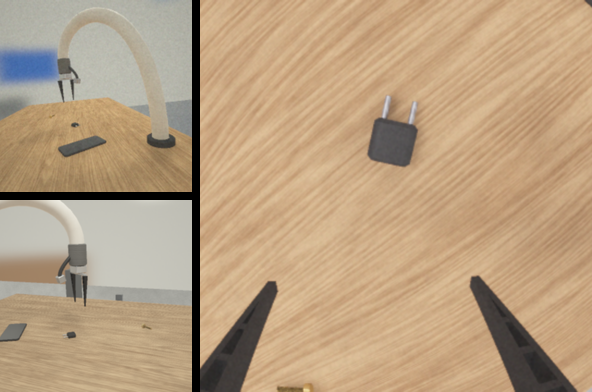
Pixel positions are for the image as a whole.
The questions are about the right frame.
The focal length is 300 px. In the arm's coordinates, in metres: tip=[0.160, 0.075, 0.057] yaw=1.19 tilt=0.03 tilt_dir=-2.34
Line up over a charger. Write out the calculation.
Charger: at (393, 138)
Spot straight below the gripper: (374, 187)
Error right in the image ≈ 0.013 m
Error up in the image ≈ 0.040 m
Image right, in the arm's axes = (cos(yaw), sin(yaw)) = (cos(1.19), sin(1.19)) = (0.372, 0.928)
Image up, in the arm's axes = (-sin(yaw), cos(yaw)) = (-0.928, 0.372)
Move = error right · image right + error up · image up = 0.013 · (0.372, 0.928) + 0.040 · (-0.928, 0.372) = (-0.032, 0.027) m
Target = tip + move = (0.160, 0.075) + (-0.032, 0.027) = (0.128, 0.102) m
Length of the move = √((-0.032)² + 0.027²) = 0.042 m
Lined up before moving (within 0.02 m)? 0.042 ≥ 0.02, so no
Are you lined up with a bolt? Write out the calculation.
Bolt: at (291, 389)
Spot straight below the gripper: (374, 187)
Error right in the image ≈ -0.105 m
Error up in the image ≈ -0.244 m
Image right, in the arm's axes = (cos(yaw), sin(yaw)) = (cos(1.19), sin(1.19)) = (0.372, 0.928)
Image up, in the arm's axes = (-sin(yaw), cos(yaw)) = (-0.928, 0.372)
Move = error right · image right + error up · image up = -0.105 · (0.372, 0.928) + (-0.244) · (-0.928, 0.372) = (0.187, -0.188) m
Target = tip + move = (0.160, 0.075) + (0.187, -0.188) = (0.347, -0.113) m
Length of the move = √(0.187² + (-0.188)²) = 0.265 m
Lined up (within 0.02 m)? 0.265 ≥ 0.02, so no
